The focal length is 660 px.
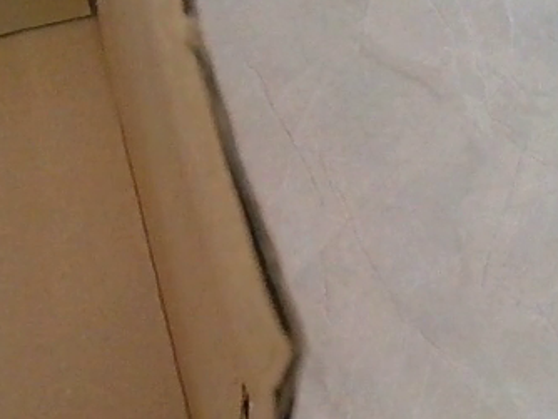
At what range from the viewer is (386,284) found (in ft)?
0.85

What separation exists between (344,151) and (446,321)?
0.08 metres

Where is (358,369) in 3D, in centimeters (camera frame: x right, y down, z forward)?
(3.0, 6.2, 25.0)

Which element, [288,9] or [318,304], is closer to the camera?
[318,304]

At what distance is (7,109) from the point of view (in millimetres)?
277

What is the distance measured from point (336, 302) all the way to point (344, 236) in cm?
2.7

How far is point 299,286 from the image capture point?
25.9 cm

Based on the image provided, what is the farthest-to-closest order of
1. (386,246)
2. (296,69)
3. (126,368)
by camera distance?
(296,69), (386,246), (126,368)

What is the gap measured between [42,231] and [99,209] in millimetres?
25

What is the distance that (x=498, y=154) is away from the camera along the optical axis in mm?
276

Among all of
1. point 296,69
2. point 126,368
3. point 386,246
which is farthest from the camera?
point 296,69

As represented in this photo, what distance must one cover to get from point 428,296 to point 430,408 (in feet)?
0.14

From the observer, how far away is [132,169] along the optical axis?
260mm

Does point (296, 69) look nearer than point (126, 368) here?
No

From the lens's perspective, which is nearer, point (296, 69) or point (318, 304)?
point (318, 304)

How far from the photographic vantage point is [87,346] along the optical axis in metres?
0.24

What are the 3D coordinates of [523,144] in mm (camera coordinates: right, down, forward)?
(99, -26, 277)

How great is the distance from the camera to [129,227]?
0.852ft

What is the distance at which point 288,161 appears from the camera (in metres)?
0.28

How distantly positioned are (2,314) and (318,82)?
0.527 feet

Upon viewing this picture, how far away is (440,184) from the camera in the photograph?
10.71 inches

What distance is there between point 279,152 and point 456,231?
0.08 m

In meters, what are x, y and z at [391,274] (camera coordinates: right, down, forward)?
(0.044, 0.026, 0.261)
